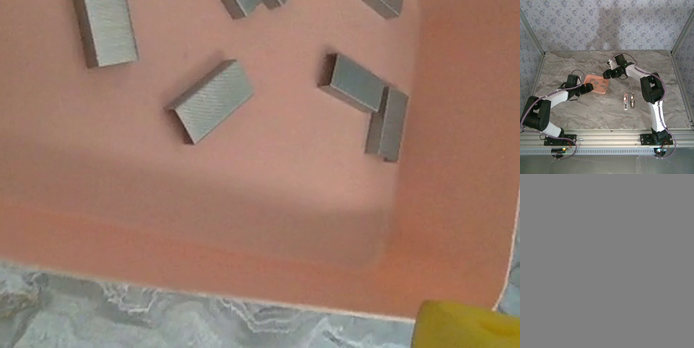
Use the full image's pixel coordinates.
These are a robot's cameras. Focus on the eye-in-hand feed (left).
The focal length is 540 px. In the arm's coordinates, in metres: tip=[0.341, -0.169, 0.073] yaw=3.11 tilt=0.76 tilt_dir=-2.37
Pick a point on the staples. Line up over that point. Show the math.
Staples: at (102, 13)
Where the gripper would land: (73, 275)
Offset right in the picture ≈ 0.005 m
Offset up in the picture ≈ 0.069 m
Picture right, in the arm's axes = (cos(yaw), sin(yaw)) = (cos(3.11), sin(3.11)) = (-1.000, 0.032)
Picture up, in the arm's axes = (-sin(yaw), cos(yaw)) = (-0.032, -1.000)
Move = offset right × picture right + offset up × picture up = 0.005 × (-1.000, 0.032) + 0.069 × (-0.032, -1.000) = (-0.007, -0.069) m
Target = tip + move = (0.341, -0.169) + (-0.007, -0.069) = (0.334, -0.238) m
Length of the move = √((-0.007)² + (-0.069)²) = 0.069 m
Lined up before moving (within 0.02 m)? 0.069 ≥ 0.02, so no
